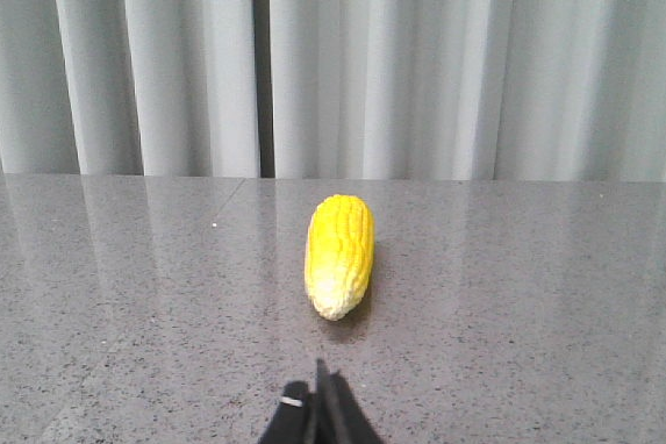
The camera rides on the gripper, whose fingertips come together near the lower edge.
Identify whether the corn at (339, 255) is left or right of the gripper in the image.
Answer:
right
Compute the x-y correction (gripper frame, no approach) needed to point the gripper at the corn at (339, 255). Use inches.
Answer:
right: 0.6 and down: 2.0
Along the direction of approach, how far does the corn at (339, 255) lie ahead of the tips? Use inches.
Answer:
9.8
